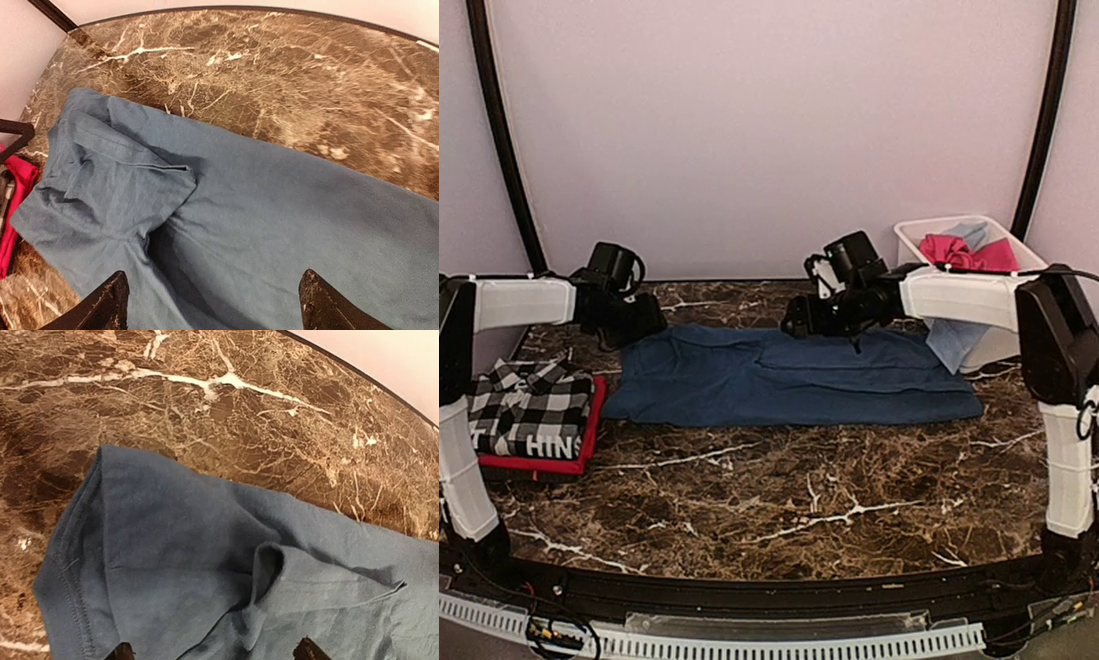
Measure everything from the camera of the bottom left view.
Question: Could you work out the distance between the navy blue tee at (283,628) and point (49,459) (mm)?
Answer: 185

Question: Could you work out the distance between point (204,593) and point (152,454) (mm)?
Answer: 83

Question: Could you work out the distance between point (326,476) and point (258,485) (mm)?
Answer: 69

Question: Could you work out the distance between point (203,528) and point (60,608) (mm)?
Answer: 90

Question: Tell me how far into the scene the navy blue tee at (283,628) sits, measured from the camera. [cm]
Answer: 17.3

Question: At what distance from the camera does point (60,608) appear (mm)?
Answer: 128

